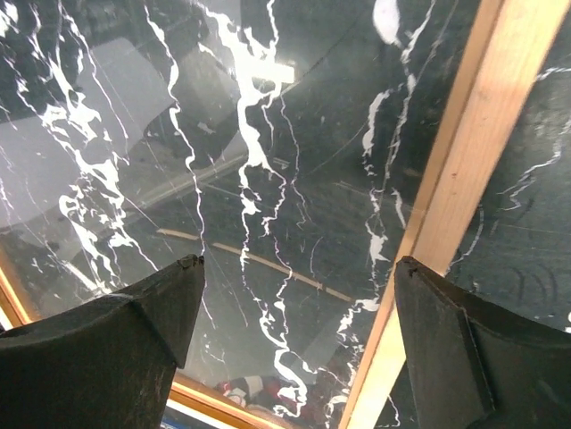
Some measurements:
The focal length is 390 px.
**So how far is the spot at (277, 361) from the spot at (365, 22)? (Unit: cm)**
21.8 cm

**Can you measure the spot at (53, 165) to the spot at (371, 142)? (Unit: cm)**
19.2 cm

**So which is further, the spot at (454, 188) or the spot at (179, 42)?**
The spot at (179, 42)

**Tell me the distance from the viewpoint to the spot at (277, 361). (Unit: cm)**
26.6 cm

